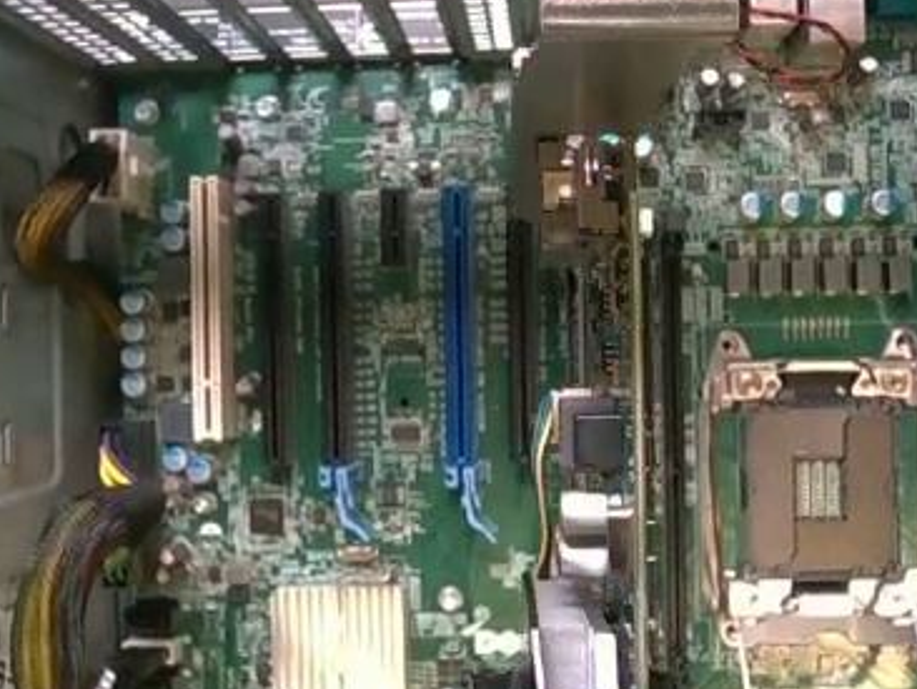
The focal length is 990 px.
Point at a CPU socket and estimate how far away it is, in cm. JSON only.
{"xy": [818, 449], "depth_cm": 31.9}
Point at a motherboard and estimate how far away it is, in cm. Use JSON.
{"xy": [863, 387], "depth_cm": 31.9}
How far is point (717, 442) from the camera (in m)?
0.322
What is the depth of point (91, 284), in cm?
32.0
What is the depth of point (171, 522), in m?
0.334
